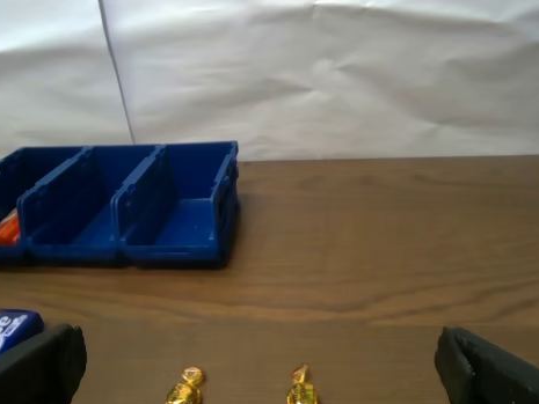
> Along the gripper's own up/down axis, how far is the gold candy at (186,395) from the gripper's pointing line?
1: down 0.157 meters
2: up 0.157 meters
1
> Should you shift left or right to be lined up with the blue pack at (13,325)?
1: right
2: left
2
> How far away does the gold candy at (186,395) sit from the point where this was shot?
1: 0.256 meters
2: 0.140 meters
1
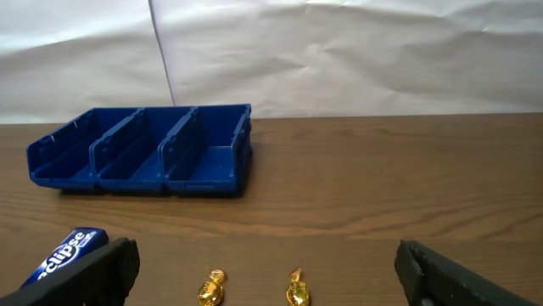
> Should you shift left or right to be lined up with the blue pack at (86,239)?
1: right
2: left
2
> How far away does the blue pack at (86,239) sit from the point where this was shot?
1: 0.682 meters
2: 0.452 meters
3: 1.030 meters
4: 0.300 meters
4
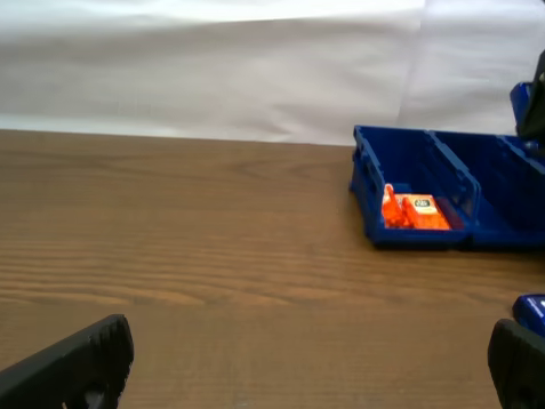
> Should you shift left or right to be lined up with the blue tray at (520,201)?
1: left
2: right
2
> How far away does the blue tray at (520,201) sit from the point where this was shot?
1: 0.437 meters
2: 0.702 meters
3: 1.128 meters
1
